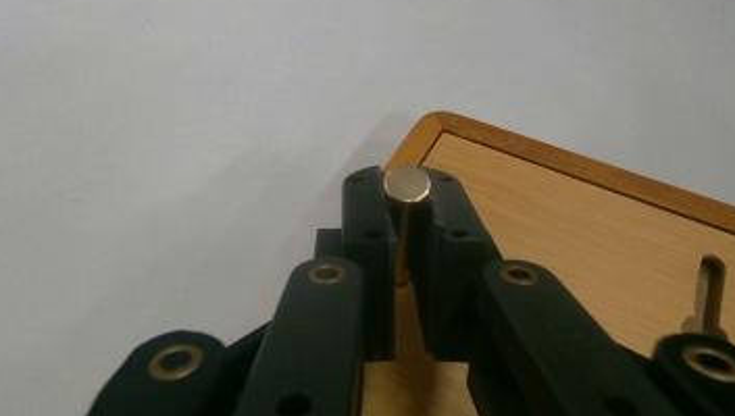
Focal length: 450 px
estimated depth of the spot at pixel 621,325 (mm)	114
the spot at pixel 373,398 z distance from camera (mm)	91
camera range to the spot at pixel 119,288 (mm)	113
deeper object, the spot at pixel 454,130 vs the spot at pixel 369,3	spot at pixel 369,3
the spot at pixel 375,377 distance from lens (mm)	93
measured depth of the spot at pixel 13,256 (mm)	108
line length the spot at pixel 454,130 to the spot at pixel 375,377 (mm)	81
